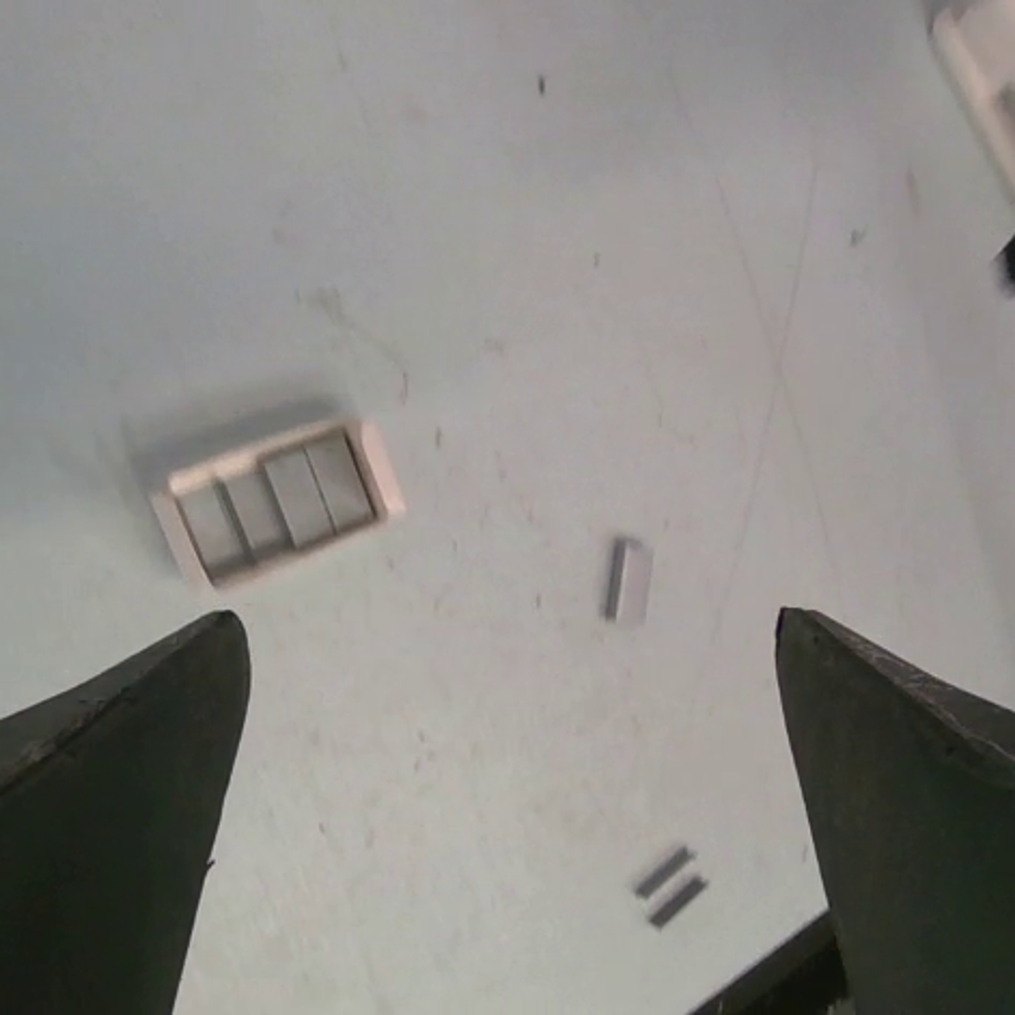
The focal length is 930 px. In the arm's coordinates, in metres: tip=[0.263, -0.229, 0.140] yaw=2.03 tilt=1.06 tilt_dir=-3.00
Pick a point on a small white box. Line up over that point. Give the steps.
Small white box: pixel (274, 503)
Spot straight below the gripper: (286, 621)
Gap right in the picture: about -0.005 m
Gap up in the picture: about 0.034 m
Picture right, in the arm's axes = (cos(yaw), sin(yaw)) = (cos(2.03), sin(2.03)) = (-0.443, 0.896)
Picture up, in the arm's axes = (-sin(yaw), cos(yaw)) = (-0.896, -0.443)
Move = gap right * picture right + gap up * picture up = -0.005 * (-0.443, 0.896) + 0.034 * (-0.896, -0.443) = (-0.028, -0.020) m
Target = tip + move = (0.263, -0.229) + (-0.028, -0.020) = (0.235, -0.249) m
Length of the move = sqrt((-0.028)^2 + (-0.020)^2) = 0.034 m
Lined up already (within 0.02 m)? 0.034 >= 0.02, so no
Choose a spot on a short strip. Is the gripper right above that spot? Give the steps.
Short strip: pixel (630, 578)
Spot straight below the gripper: (286, 621)
Gap right in the picture: about 0.121 m
Gap up in the picture: about 0.014 m
Picture right, in the arm's axes = (cos(yaw), sin(yaw)) = (cos(2.03), sin(2.03)) = (-0.443, 0.896)
Picture up, in the arm's axes = (-sin(yaw), cos(yaw)) = (-0.896, -0.443)
Move = gap right * picture right + gap up * picture up = 0.121 * (-0.443, 0.896) + 0.014 * (-0.896, -0.443) = (-0.066, 0.102) m
Target = tip + move = (0.263, -0.229) + (-0.066, 0.102) = (0.197, -0.127) m
Length of the move = sqrt((-0.066)^2 + 0.102^2) = 0.121 m
Lined up (within 0.02 m)? 0.121 >= 0.02, so no
